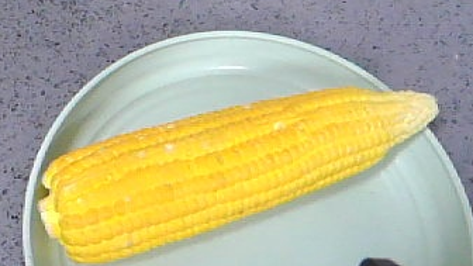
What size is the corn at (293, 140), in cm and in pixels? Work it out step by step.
Actual span: about 17.8 cm
Opposite edges: (44, 221), (431, 96)
Apparent span = sqrt((431 - 44)^2 + (221 - 96)^2) = 407 px
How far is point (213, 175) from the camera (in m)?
0.28
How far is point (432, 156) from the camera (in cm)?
31.7
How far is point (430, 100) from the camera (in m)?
0.31
